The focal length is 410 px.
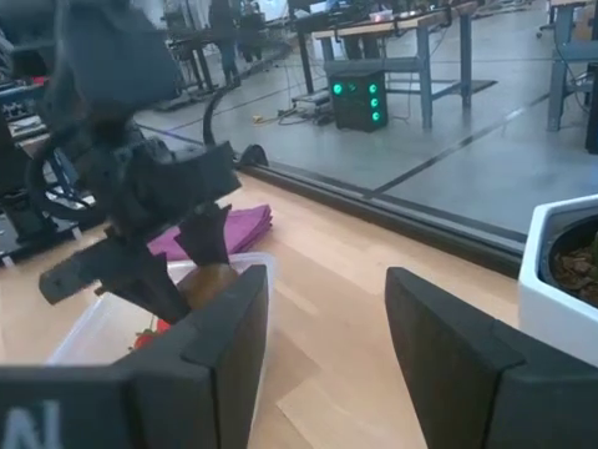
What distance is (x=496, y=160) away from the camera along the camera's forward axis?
260.7 centimetres

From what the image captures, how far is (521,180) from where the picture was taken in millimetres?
2299

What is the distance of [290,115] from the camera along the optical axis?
437.7 cm

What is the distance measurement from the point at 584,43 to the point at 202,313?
3179 mm

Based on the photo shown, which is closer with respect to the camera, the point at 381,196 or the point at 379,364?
the point at 379,364

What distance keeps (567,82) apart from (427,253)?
303.1cm

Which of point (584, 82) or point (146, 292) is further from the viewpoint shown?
point (584, 82)

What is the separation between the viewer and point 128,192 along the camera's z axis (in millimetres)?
262

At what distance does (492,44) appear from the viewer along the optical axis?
13.560ft

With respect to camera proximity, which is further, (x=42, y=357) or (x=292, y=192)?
(x=292, y=192)

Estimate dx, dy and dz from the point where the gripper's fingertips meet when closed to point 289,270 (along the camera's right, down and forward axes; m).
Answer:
(-0.020, 0.037, 0.378)

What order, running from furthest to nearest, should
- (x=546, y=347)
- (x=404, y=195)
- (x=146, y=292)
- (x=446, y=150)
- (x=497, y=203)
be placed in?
1. (x=446, y=150)
2. (x=404, y=195)
3. (x=497, y=203)
4. (x=146, y=292)
5. (x=546, y=347)

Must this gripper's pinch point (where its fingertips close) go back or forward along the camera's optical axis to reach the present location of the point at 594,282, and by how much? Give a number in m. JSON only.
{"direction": "forward", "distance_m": 0.098}

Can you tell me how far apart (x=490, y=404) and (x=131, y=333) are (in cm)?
38.8

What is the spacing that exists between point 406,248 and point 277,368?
216 millimetres

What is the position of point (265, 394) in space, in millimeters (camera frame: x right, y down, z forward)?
(-27, 140, 333)

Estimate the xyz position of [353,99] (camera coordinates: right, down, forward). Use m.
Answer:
(0.474, -1.101, 3.555)

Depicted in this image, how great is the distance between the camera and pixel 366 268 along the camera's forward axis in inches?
18.13

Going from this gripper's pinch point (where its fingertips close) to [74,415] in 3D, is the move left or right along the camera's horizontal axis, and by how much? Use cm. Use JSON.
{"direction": "left", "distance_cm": 2.8}

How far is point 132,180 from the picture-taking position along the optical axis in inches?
10.37

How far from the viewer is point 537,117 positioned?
3.103m

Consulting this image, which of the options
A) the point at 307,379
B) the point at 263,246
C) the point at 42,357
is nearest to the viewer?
the point at 307,379

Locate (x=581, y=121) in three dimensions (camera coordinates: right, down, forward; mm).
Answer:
(1959, -714, 2814)

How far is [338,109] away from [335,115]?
9.2 cm

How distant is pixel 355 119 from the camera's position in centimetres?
361.9

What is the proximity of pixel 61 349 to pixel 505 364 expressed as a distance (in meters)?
0.355

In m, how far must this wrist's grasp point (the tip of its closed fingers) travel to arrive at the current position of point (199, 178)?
0.188
